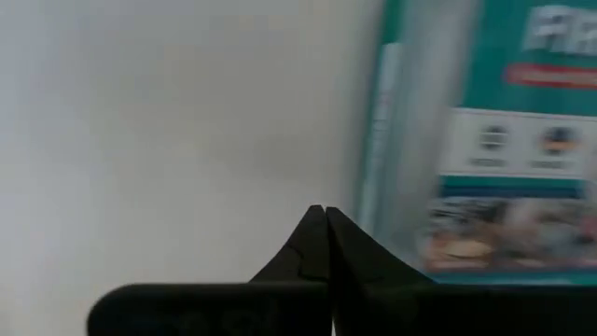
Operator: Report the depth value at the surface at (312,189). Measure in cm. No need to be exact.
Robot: Roughly 14 cm
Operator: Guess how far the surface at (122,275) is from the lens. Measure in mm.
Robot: Roughly 136 mm
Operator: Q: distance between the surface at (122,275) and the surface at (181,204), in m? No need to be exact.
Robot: Roughly 0.04 m
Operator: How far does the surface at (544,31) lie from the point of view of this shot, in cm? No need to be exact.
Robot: Roughly 13 cm
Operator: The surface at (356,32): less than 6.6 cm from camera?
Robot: No
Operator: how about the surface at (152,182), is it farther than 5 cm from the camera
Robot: Yes
